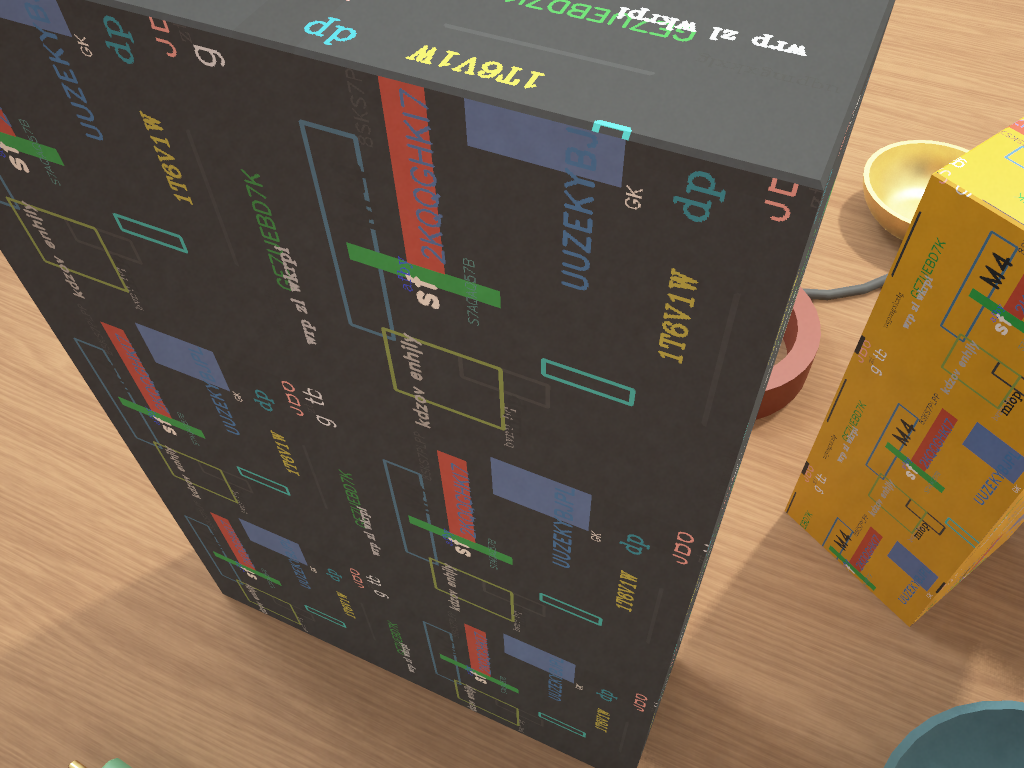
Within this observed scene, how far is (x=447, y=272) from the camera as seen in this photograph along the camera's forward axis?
158 mm

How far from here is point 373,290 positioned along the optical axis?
0.172m

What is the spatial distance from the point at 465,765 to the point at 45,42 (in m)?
0.291

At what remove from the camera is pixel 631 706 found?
280mm

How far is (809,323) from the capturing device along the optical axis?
1.492 feet

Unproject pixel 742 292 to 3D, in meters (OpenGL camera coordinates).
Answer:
(0.034, 0.014, -0.132)

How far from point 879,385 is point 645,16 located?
0.730ft

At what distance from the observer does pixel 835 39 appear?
133 mm

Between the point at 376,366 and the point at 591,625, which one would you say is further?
the point at 591,625

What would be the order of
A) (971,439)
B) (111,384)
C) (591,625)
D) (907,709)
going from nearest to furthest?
1. (591,625)
2. (111,384)
3. (971,439)
4. (907,709)

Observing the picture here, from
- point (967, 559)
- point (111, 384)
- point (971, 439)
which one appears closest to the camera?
point (111, 384)

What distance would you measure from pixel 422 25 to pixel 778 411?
0.353 m

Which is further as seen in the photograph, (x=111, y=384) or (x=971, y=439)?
(x=971, y=439)

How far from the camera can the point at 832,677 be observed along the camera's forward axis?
36.7 cm

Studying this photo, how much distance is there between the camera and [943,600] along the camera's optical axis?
387mm

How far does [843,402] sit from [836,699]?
0.123 meters

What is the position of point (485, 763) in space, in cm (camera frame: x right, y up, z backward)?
(-1.0, -14.9, -35.0)

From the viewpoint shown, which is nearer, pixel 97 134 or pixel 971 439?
pixel 97 134

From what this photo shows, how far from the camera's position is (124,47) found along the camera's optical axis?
0.151 m

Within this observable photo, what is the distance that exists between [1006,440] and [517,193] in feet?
0.730

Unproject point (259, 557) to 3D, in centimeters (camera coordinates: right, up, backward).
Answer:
(-9.4, -6.5, -33.2)

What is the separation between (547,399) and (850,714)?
0.259 m

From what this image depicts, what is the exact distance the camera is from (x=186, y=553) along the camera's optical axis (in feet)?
1.341
